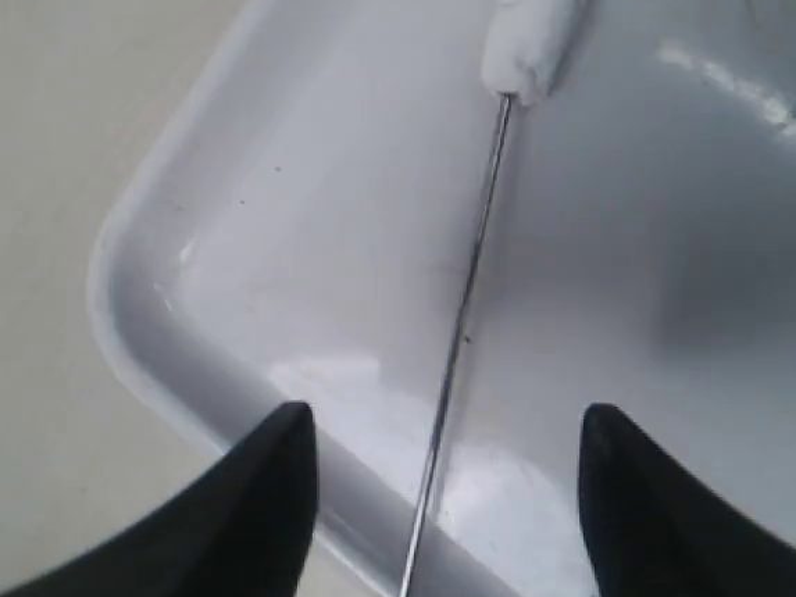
With respect to the gripper tips, the lateral displacement of the tray at x=154, y=343 is seven centimetres left.
Distance from the claw tips to the skewer at x=459, y=343 is estimated at four centimetres.
Along the tool axis, the tray at x=154, y=343 sits beyond the tool tip by five centimetres.
